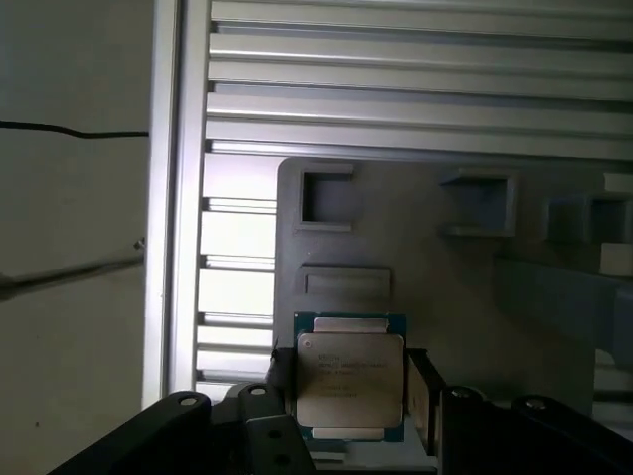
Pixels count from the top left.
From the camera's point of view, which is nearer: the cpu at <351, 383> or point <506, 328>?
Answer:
That's the cpu at <351, 383>.
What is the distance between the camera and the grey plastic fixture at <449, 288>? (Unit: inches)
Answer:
It's 10.4 in away.
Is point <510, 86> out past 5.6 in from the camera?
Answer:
yes
